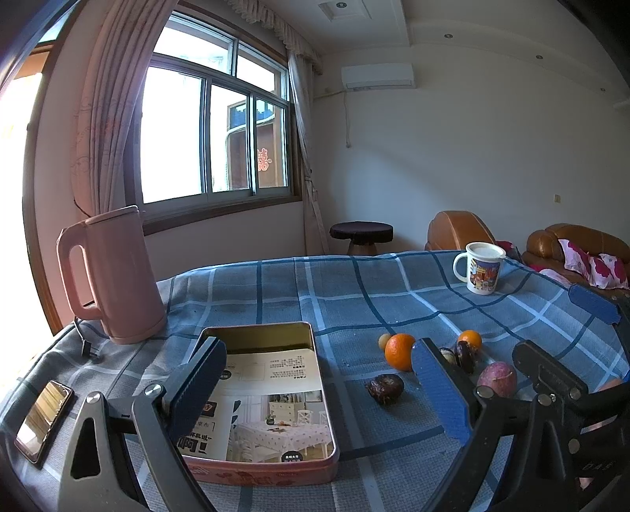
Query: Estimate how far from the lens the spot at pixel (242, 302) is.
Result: 0.446 metres
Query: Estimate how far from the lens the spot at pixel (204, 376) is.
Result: 0.087 metres
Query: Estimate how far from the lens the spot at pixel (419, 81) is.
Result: 1.837 metres
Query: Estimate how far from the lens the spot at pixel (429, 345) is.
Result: 0.097 metres
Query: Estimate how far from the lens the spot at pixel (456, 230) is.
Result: 1.279 metres
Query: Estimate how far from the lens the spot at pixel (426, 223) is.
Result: 2.396 metres
